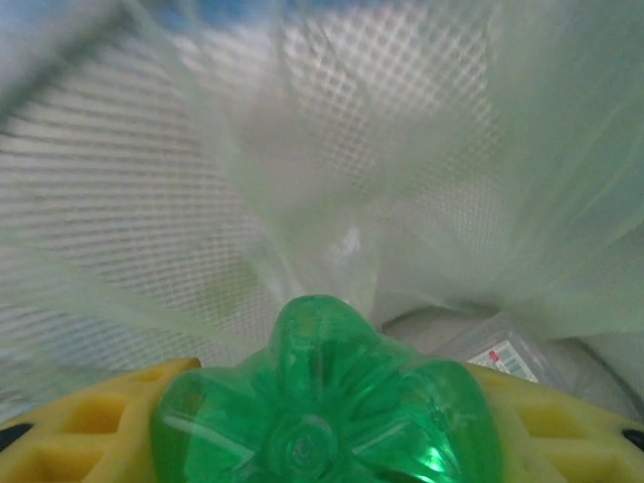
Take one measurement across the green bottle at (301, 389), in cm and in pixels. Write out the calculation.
Actual size ≈ 5.9 cm
Edges: (169, 389), (479, 389)
Size in pixels = 479 - 169 = 310 px
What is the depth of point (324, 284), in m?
0.154
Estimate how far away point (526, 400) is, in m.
0.072
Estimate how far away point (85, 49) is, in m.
0.070
